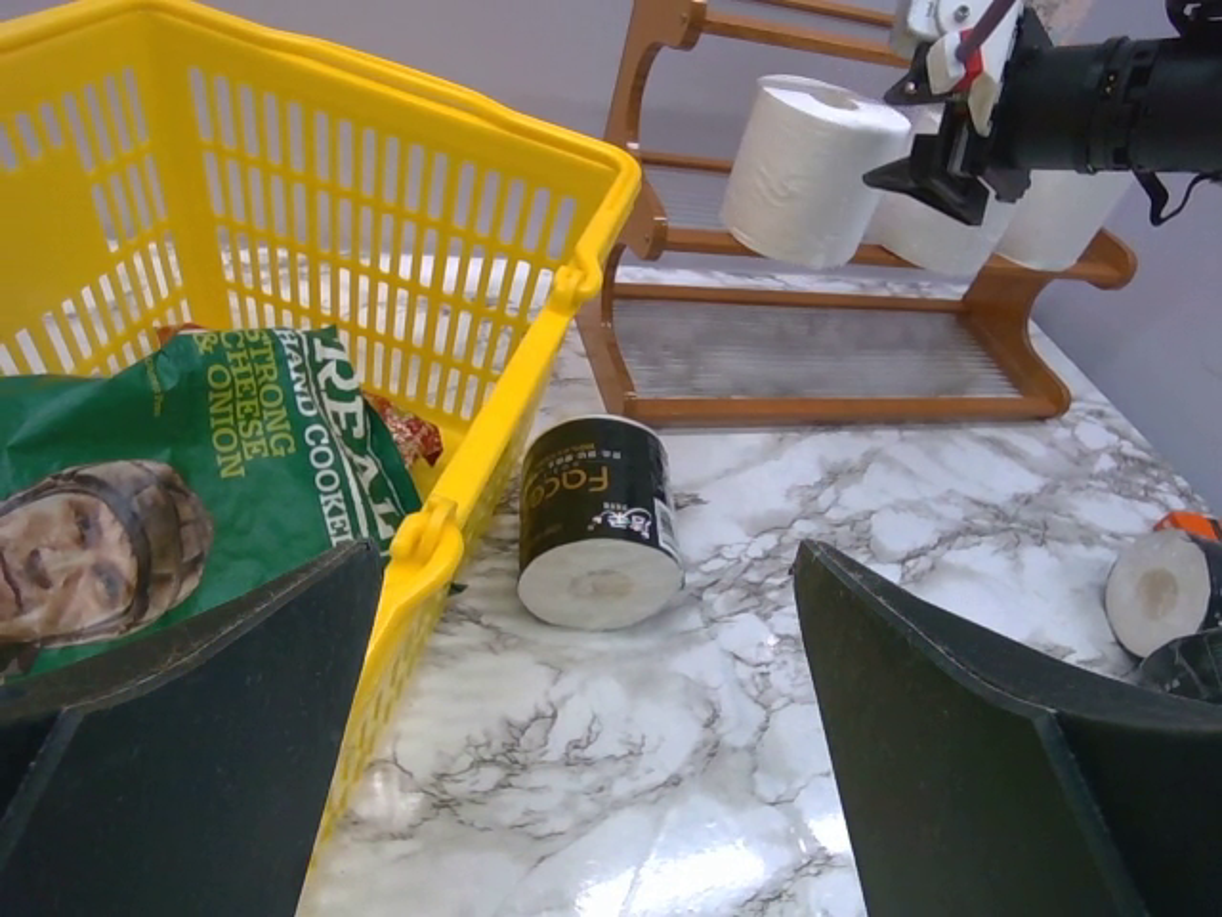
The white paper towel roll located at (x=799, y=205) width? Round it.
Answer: The white paper towel roll located at (x=799, y=205): about 0.11 m.
